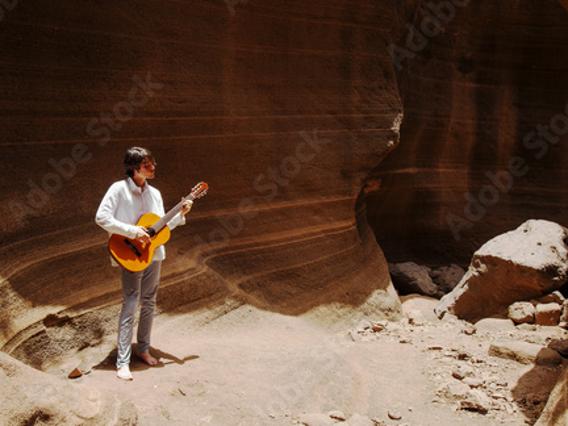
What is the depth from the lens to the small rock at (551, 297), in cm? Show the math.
Edge pixels: (537, 298), (565, 300)
Physical size across the line of sight ≈ 28.7 cm
Size in the image = √((565 - 537)² + (300 - 298)²) = 28 px
Focal length ≈ 540 px
Distance = focal length · physical size / size in the image = 540 · 28.7 / 28 = 553.5 cm
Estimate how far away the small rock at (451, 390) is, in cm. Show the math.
Edge pixels: (440, 385), (467, 394)
Physical size across the line of sight ≈ 20.3 cm
Size in the image = √((467 - 440)² + (394 - 385)²) = 28 px
Distance = focal length · physical size / size in the image = 540 · 20.3 / 28 = 391.5 cm
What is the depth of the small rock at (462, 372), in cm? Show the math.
Edge pixels: (451, 372), (473, 372)
Physical size across the line of sight ≈ 16.7 cm
Size in the image = 473 - 451 = 22 px
Distance = focal length · physical size / size in the image = 540 · 16.7 / 22 = 409.9 cm
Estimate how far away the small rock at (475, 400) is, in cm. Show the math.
Edge pixels: (459, 402), (491, 402)
Physical size across the line of sight ≈ 21.5 cm
Size in the image = 491 - 459 = 32 px
Distance = focal length · physical size / size in the image = 540 · 21.5 / 32 = 362.8 cm
